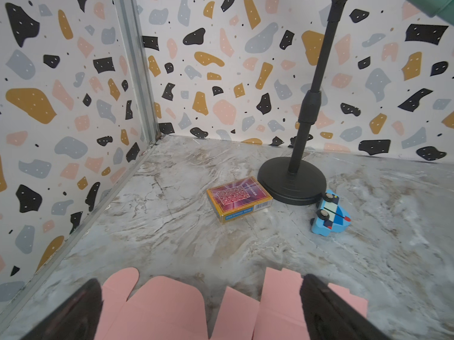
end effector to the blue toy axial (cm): 16.1
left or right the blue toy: right
